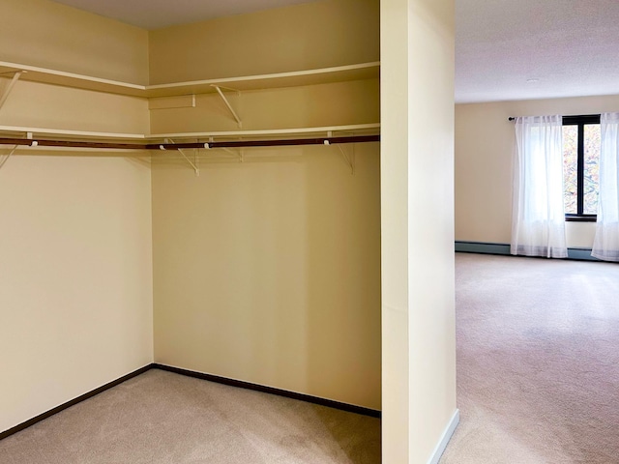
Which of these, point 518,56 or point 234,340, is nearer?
point 234,340

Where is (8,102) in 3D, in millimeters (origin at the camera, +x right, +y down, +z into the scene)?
(-1625, -696, 2957)

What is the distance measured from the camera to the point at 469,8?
366 cm

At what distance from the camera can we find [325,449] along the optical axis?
2.79 metres

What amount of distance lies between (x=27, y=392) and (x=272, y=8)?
2656mm

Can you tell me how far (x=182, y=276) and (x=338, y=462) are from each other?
1749 mm

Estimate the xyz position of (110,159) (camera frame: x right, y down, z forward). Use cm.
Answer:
(-129, -47, 357)

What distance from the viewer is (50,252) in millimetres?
3191

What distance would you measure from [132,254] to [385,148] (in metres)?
2.18

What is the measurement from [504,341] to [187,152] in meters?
2.97

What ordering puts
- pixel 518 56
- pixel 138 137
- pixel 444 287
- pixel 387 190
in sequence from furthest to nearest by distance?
1. pixel 518 56
2. pixel 138 137
3. pixel 444 287
4. pixel 387 190

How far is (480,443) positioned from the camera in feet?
9.39

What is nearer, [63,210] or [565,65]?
[63,210]

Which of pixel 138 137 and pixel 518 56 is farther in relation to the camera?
pixel 518 56

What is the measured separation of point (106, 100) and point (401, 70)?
6.90 feet

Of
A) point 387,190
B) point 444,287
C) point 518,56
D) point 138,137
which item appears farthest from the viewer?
point 518,56

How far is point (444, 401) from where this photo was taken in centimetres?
287

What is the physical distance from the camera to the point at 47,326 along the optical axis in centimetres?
319

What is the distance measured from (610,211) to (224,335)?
6791 mm

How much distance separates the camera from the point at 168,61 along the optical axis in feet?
12.3

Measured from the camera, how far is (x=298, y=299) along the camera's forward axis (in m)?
3.41

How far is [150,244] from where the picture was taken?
390cm

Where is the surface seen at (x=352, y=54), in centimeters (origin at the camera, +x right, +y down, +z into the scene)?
(25, -102, 314)
